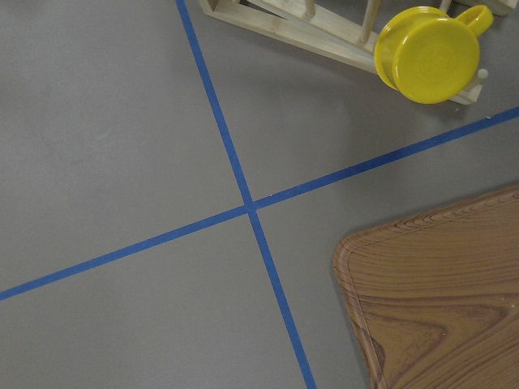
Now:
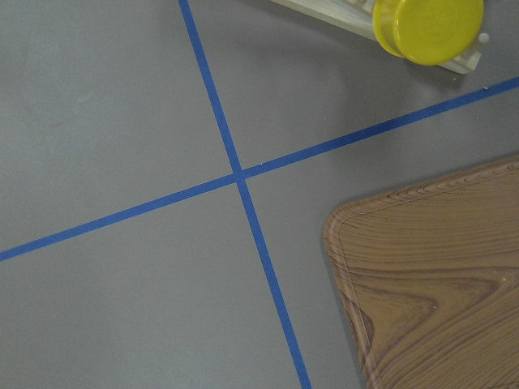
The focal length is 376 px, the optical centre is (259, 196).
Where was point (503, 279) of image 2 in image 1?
[512, 305]
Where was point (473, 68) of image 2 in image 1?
[474, 99]
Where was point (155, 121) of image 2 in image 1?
[169, 156]
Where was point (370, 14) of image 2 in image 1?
[371, 53]
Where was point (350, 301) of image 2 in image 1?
[361, 329]
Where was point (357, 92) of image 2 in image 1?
[362, 125]
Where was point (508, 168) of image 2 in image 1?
[513, 197]
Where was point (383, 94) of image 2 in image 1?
[387, 126]
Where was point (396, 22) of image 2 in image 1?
[395, 63]
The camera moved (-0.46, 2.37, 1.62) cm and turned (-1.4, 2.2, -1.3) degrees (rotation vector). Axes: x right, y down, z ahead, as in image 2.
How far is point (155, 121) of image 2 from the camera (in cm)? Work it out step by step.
Match in image 1: (169, 156)
Lens distortion: small
With the camera's turn undone = (169, 156) rotated by (1.4, -2.2, 1.3) degrees = (154, 144)
Disparity in y = 144 - 121 = 23 px
Pixels from centre = 144 - 196 = -52 px
Depth = (focal length * move down - pixels from centre * move ahead) / disparity = (376 * 2.37 - (-52) * 1.62) / 23 = (891.12 - (-84.24)) / 23 = 975.36 / 23 = 42.4 cm
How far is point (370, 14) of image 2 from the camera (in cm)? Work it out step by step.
Match in image 1: (371, 53)
Lens distortion: small
With the camera's turn undone = (371, 53) rotated by (1.4, -2.2, 1.3) degrees = (360, 46)
Disparity in y = 46 - 14 = 32 px
Pixels from centre = 46 - 196 = -150 px
Depth = (focal length * move down - pixels from centre * move ahead) / disparity = (376 * 2.37 - (-150) * 1.62) / 32 = (891.12 - (-243)) / 32 = 1134.12 / 32 = 35.4 cm
